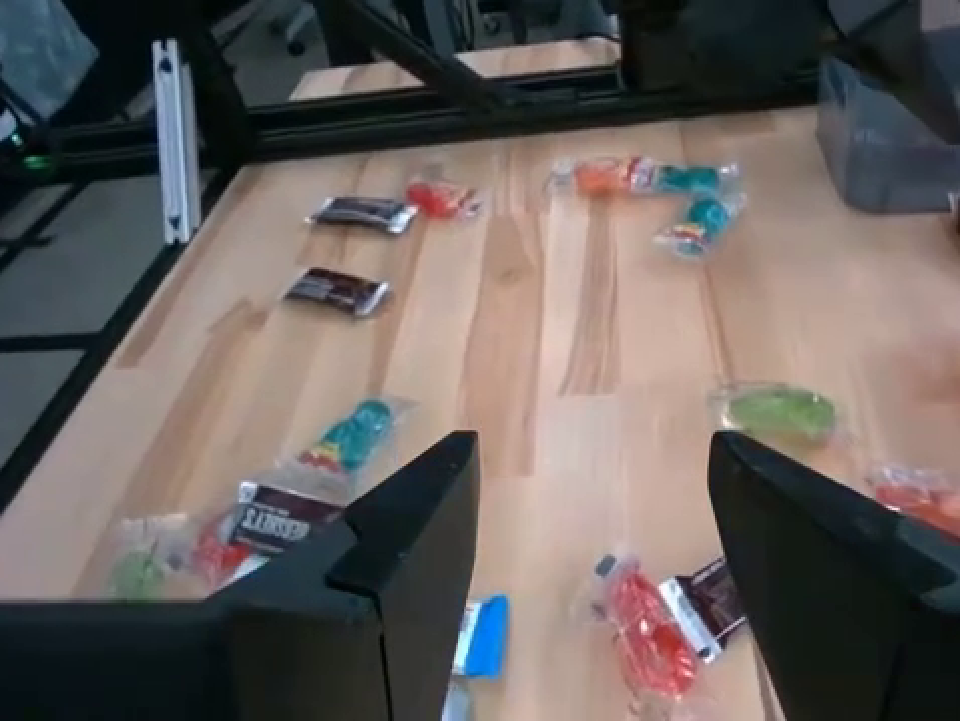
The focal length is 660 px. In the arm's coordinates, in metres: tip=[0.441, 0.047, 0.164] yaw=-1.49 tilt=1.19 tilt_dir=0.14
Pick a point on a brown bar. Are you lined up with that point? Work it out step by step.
Brown bar: pixel (282, 525)
Going straight down, the gripper lands: below the picture
Offset right in the picture ≈ -0.149 m
Offset up in the picture ≈ 0.090 m
Picture right, in the arm's axes = (cos(yaw), sin(yaw)) = (cos(-1.49), sin(-1.49)) = (0.081, -0.997)
Picture up, in the arm's axes = (-sin(yaw), cos(yaw)) = (0.997, 0.081)
Move = offset right × picture right + offset up × picture up = -0.149 × (0.081, -0.997) + 0.090 × (0.997, 0.081) = (0.078, 0.156) m
Target = tip + move = (0.441, 0.047) + (0.078, 0.156) = (0.519, 0.203) m
Length of the move = √(0.078² + 0.156²) = 0.174 m
Lined up (within 0.02 m)? 0.174 ≥ 0.02, so no
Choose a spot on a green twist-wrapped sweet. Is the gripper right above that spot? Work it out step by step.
Green twist-wrapped sweet: pixel (778, 410)
Going straight down, the gripper lands: below the picture
Offset right in the picture ≈ 0.071 m
Offset up in the picture ≈ 0.136 m
Picture right, in the arm's axes = (cos(yaw), sin(yaw)) = (cos(-1.49), sin(-1.49)) = (0.081, -0.997)
Picture up, in the arm's axes = (-sin(yaw), cos(yaw)) = (0.997, 0.081)
Move = offset right × picture right + offset up × picture up = 0.071 × (0.081, -0.997) + 0.136 × (0.997, 0.081) = (0.141, -0.060) m
Target = tip + move = (0.441, 0.047) + (0.141, -0.060) = (0.582, -0.013) m
Length of the move = √(0.141² + (-0.060)²) = 0.153 m
Lined up (within 0.02 m)? 0.153 ≥ 0.02, so no
